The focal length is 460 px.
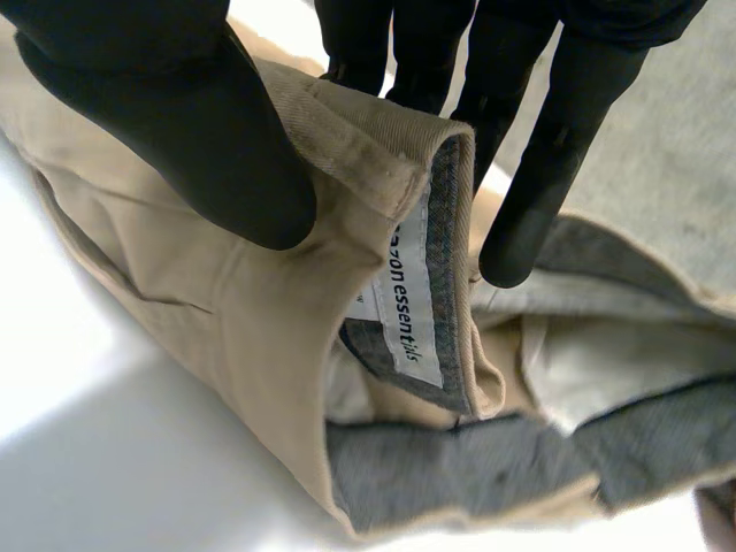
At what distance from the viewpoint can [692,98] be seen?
0.574 m

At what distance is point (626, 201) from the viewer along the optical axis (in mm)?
647

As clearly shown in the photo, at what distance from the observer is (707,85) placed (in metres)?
0.563

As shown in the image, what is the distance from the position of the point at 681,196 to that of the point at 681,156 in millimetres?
53

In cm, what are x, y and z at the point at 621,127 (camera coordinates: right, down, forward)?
(35.7, -20.1, 62.3)

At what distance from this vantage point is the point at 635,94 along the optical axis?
0.604 m

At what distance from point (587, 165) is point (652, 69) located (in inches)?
5.51

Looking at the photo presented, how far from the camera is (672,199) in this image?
24.36 inches

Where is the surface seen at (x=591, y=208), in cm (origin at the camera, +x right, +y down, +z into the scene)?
(34.0, -9.5, 67.4)

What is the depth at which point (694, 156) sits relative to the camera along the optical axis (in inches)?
23.34

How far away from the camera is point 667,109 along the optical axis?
0.591m

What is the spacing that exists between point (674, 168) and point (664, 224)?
3.08 inches

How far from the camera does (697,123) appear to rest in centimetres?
58.0

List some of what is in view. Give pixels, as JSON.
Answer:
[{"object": "waistband", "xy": [358, 150]}]

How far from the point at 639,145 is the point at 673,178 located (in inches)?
2.48
